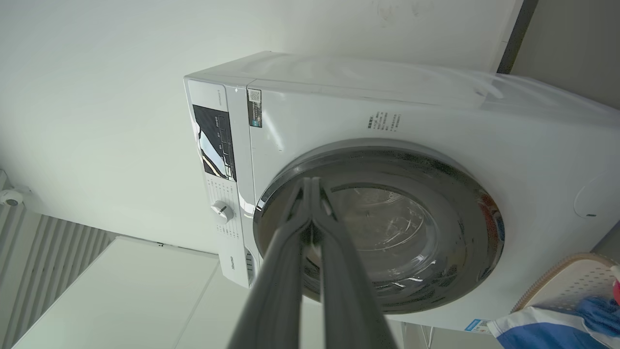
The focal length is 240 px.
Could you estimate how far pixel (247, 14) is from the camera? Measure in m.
Approx. 0.844 meters
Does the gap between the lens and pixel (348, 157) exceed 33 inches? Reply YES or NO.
NO
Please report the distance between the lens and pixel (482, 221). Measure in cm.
Approx. 39.3 centimeters
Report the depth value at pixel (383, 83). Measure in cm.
Approx. 45.4 centimeters
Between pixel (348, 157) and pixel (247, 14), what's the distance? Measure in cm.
Approx. 76.9 centimeters
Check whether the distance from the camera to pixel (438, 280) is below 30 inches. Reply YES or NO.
YES
